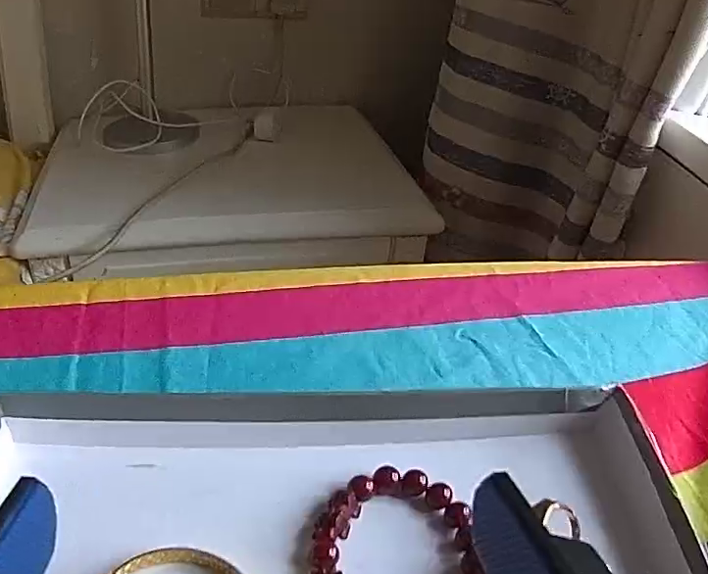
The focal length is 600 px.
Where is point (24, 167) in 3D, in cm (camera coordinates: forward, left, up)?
(80.2, 49.0, 19.0)

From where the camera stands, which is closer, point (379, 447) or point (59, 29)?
point (379, 447)

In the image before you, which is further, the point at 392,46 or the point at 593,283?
the point at 392,46

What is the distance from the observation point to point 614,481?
0.26 metres

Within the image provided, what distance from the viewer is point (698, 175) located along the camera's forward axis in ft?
1.86

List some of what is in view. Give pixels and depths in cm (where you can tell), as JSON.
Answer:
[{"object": "red bead bracelet", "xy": [332, 570]}, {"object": "nightstand", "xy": [228, 190], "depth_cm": 75.9}, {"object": "white tray", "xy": [168, 480], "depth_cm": 23.8}]

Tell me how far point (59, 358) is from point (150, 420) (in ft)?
0.27

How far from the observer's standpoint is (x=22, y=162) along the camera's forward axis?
0.81m

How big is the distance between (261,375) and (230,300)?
6.4 cm

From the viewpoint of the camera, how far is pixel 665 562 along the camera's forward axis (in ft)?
0.72

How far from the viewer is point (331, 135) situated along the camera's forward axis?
37.15 inches

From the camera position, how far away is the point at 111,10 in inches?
33.92

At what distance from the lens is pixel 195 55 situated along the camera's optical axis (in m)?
0.95

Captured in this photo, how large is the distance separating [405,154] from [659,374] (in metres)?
0.88

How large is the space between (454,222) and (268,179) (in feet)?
0.88

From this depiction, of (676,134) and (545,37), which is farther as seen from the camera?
(545,37)

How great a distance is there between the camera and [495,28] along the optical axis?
0.74 metres

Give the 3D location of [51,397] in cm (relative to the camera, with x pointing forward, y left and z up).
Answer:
(23.0, 12.8, -4.6)
